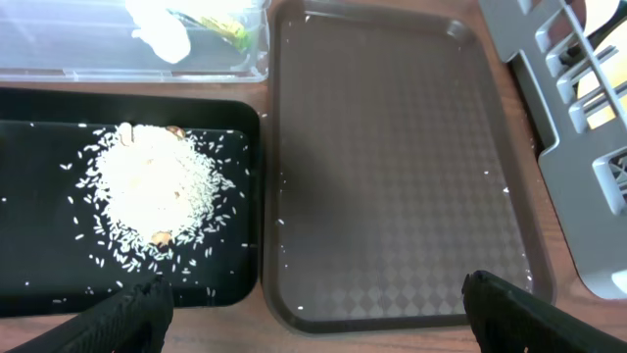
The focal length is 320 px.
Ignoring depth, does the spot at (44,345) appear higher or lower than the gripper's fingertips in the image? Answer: In the image, the spot at (44,345) appears lower than the gripper's fingertips.
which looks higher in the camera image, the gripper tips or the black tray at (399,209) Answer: The black tray at (399,209) is higher in the camera image.
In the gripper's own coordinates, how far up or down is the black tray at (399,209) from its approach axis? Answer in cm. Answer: The gripper should go 10.8 cm down.
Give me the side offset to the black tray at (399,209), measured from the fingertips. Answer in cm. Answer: Probably 8.9 cm to the right.
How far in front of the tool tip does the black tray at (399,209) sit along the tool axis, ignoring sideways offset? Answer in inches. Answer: 8.6 in ahead.
